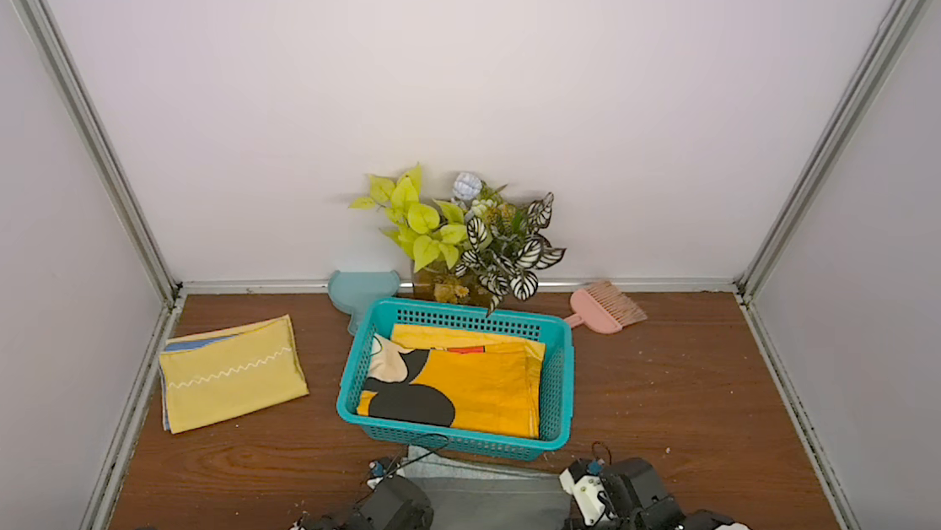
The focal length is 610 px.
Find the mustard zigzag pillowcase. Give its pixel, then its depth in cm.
(252, 365), 110.0 cm
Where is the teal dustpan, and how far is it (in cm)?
(353, 292), 122.2 cm
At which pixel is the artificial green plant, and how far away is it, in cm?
(478, 246), 94.3 cm
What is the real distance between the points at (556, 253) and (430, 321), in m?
0.25
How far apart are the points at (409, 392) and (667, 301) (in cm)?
56.7
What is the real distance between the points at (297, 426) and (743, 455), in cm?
73.7
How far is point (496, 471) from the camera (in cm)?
94.5
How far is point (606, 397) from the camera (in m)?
1.07
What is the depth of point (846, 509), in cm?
98.2
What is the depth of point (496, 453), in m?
0.96
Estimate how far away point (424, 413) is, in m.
0.96
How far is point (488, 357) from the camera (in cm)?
106.2
